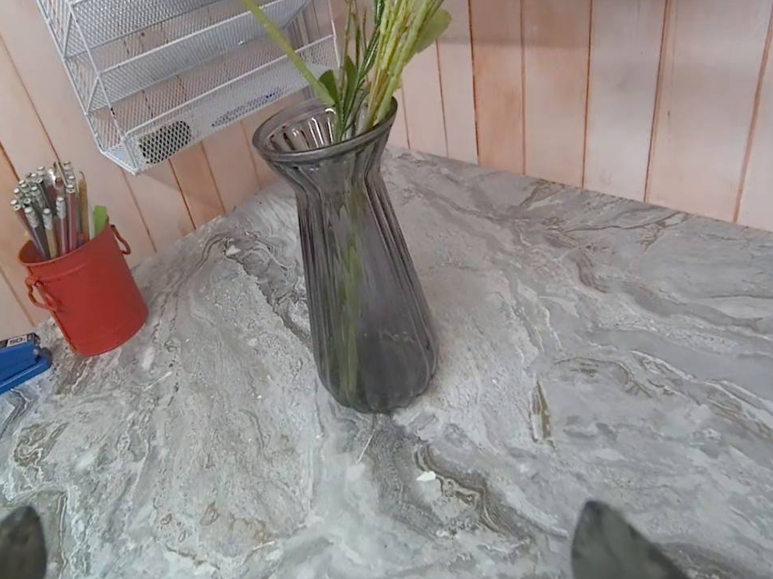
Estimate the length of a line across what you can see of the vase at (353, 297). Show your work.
True size ≈ 22.1 cm
Endpoints: (321, 102), (372, 412)
Size in the image = √((372 − 321)² + (412 − 102)²) = 314 px
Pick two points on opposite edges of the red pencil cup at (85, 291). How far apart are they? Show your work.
True size ≈ 11.3 cm
Endpoints: (73, 250), (103, 352)
Size in the image = √((103 − 73)² + (352 − 250)²) = 106 px
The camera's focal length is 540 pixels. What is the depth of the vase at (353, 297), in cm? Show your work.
Distance from the camera = focal length × true size ÷ size in the image = 540 × 22.1 ÷ 314 = 38.0 cm
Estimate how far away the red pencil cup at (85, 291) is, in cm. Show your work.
Distance from the camera = focal length × true size ÷ size in the image = 540 × 11.3 ÷ 106 = 57.6 cm
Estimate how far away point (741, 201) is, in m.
0.496
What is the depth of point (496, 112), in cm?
67.4
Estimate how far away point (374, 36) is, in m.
0.355
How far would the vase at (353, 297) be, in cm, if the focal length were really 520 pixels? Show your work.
Distance from the camera = focal length × true size ÷ size in the image = 520 × 22.1 ÷ 314 = 36.6 cm
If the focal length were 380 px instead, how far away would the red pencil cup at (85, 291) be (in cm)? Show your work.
Distance from the camera = focal length × true size ÷ size in the image = 380 × 11.3 ÷ 106 = 40.5 cm
